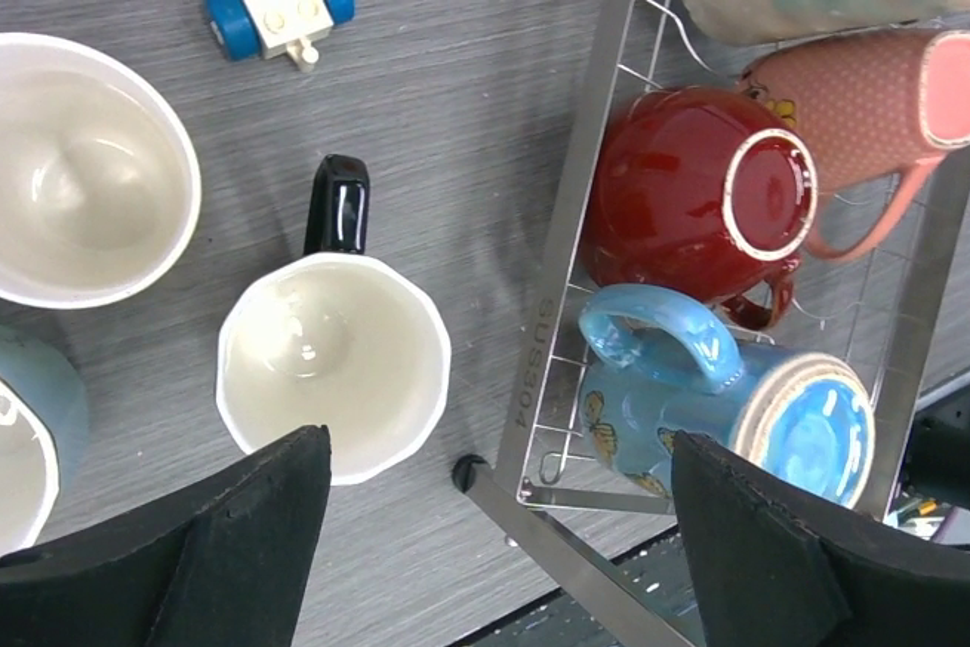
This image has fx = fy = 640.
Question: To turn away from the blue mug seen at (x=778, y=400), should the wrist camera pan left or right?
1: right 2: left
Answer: 2

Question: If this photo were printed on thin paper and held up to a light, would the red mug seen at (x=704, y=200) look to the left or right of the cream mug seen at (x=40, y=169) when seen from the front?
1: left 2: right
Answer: 2

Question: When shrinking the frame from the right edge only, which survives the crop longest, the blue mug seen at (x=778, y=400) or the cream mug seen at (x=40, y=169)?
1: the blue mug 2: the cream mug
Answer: 2

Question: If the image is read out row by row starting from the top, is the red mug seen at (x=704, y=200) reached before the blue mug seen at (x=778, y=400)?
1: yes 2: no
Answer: 1

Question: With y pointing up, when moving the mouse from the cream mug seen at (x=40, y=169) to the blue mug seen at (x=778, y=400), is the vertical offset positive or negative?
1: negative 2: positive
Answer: 1

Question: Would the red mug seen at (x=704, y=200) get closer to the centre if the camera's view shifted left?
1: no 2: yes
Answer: 1

